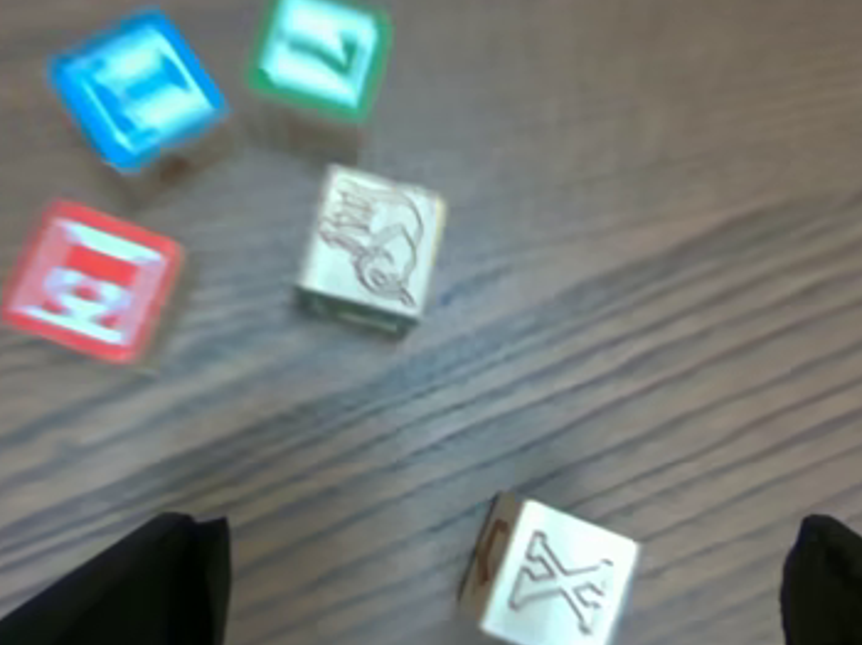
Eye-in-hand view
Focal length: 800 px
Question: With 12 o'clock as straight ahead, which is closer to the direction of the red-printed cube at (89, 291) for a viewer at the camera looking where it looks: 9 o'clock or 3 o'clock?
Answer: 9 o'clock

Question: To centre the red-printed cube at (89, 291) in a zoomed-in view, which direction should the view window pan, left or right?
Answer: Left

